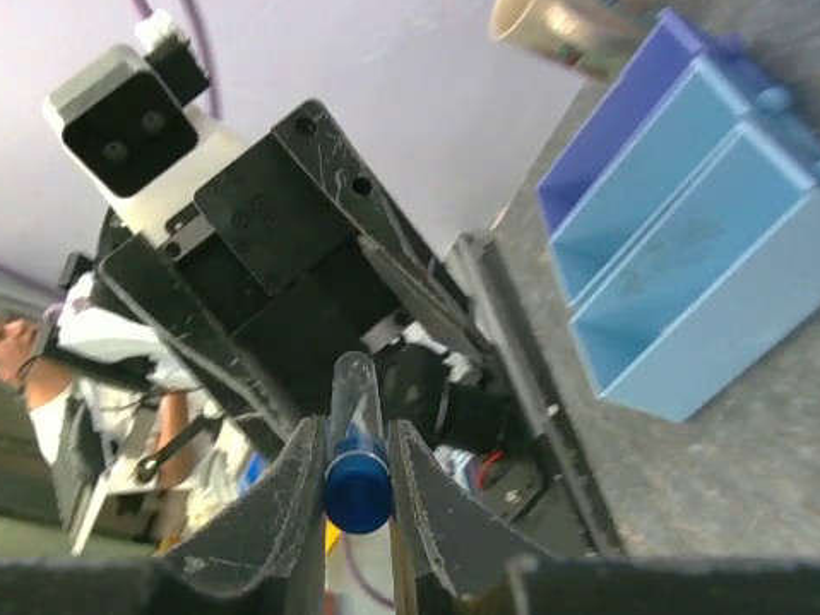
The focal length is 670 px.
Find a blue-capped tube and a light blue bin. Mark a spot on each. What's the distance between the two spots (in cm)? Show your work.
Blue-capped tube: pixel (360, 483), depth ≈ 13.0 cm
Light blue bin: pixel (752, 293), depth ≈ 36.6 cm
Gap across the image ≈ 21.9 cm
Depth gap = 36.6 - 13.0 = 23.6 cm
Straight-line distance = sqrt(gap across the image^2 + depth gap^2) = sqrt(21.9^2 + 23.6^2) = 32.2 cm
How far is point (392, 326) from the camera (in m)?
0.278
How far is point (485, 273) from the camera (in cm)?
79.1
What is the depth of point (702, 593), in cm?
3.3
